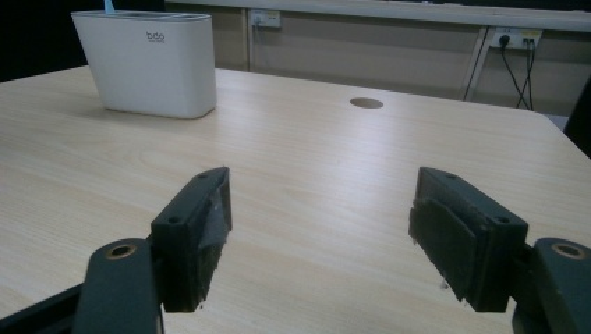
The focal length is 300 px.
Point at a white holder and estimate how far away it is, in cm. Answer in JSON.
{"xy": [144, 63], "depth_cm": 34.2}
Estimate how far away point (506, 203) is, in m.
0.251
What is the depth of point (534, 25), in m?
1.228
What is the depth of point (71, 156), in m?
0.287
